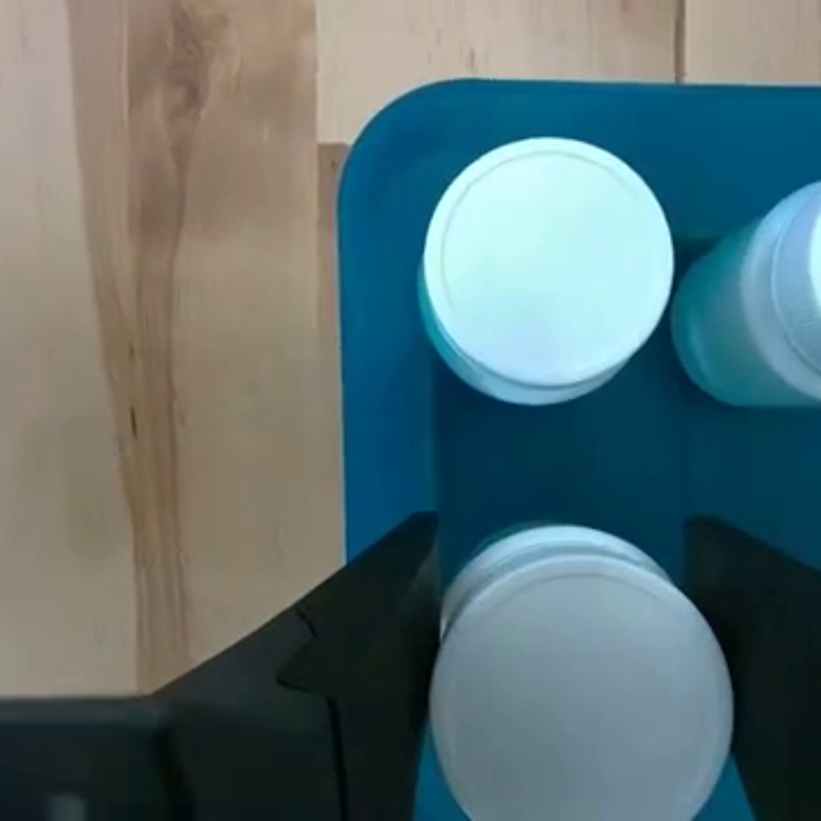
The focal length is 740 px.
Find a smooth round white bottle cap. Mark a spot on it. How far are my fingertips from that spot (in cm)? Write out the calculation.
Where the fingertips would meet: pixel (567, 547), depth ≈ 11.0 cm
Smooth round white bottle cap: pixel (580, 680), depth ≈ 8.0 cm
Ahead = object depth - fingertip depth = 8.0 - 11.0 = -3.0 cm
Right of the fingertips ≈ -0.1 cm
Down from the fingertips ≈ 0.9 cm
Distance = sqrt(ahead^2 + right^2 + down^2) = sqrt((-3.0)^2 + (-0.1)^2 + 0.9^2) = 3.1 cm
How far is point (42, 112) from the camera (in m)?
0.17
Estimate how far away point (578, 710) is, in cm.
7.9
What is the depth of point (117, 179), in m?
0.17
